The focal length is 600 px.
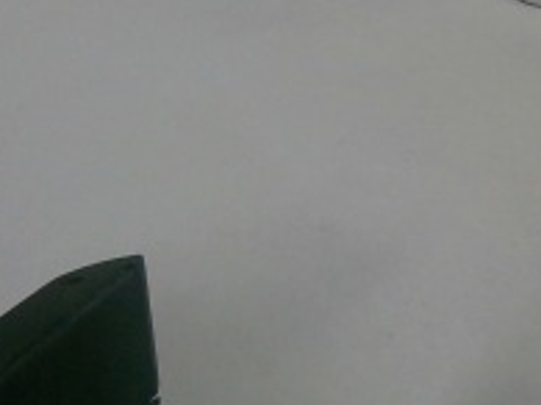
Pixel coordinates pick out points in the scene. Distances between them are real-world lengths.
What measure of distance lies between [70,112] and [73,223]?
4.7 centimetres

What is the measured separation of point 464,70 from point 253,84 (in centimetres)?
9.2

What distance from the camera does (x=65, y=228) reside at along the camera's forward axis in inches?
6.98

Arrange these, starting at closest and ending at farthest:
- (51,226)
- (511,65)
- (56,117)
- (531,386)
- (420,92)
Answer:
(531,386) < (51,226) < (56,117) < (420,92) < (511,65)

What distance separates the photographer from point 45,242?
0.569 ft

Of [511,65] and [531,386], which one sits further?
[511,65]

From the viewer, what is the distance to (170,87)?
22.3 cm

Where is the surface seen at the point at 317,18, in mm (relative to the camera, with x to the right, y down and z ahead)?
(21, -80, 266)

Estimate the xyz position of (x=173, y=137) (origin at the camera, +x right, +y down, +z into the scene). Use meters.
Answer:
(-0.030, -0.021, 0.207)

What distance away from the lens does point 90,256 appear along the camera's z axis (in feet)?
0.56

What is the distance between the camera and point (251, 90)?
0.746ft

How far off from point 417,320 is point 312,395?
3.8 cm

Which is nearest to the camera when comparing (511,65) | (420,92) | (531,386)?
(531,386)

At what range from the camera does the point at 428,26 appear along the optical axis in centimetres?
27.3

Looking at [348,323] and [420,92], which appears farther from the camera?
[420,92]

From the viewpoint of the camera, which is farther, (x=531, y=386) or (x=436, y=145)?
(x=436, y=145)

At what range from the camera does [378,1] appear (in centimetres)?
28.2

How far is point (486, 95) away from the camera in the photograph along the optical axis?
24.2 cm

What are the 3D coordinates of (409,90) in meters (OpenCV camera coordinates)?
(0.056, -0.045, 0.238)

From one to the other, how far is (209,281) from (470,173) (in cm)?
10.1

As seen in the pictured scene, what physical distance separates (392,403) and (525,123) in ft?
0.46

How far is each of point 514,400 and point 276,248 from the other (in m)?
0.08

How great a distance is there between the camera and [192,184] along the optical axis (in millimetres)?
193
